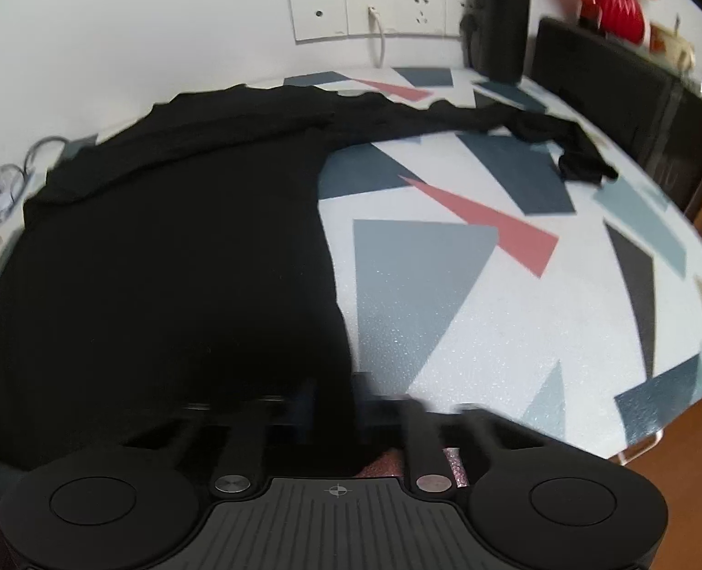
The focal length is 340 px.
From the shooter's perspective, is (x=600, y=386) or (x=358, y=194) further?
(x=358, y=194)

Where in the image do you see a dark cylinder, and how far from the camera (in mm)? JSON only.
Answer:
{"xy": [501, 29], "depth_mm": 404}

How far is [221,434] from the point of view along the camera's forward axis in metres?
0.076

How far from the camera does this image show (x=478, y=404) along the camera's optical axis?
16.6cm

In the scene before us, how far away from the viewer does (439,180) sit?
0.938 ft

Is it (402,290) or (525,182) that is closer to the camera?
(402,290)

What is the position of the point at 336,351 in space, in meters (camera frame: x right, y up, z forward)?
(-0.007, -0.034, 0.177)

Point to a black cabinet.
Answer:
[625,97]

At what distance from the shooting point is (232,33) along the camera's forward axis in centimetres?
41.9

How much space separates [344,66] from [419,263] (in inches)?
17.67

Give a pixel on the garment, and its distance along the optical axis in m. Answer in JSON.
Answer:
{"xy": [166, 257], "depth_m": 0.218}

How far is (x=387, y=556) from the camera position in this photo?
0.128 ft

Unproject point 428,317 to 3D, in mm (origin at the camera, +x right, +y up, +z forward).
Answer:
(46, -19, 201)

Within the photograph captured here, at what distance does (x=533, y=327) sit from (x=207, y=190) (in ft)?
0.906

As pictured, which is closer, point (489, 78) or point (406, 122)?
point (406, 122)

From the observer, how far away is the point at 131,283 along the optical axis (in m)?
0.205

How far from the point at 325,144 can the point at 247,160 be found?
0.249ft

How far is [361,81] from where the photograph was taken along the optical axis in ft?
1.503

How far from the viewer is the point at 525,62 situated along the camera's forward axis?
0.517 m

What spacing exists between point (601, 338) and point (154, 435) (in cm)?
23.8
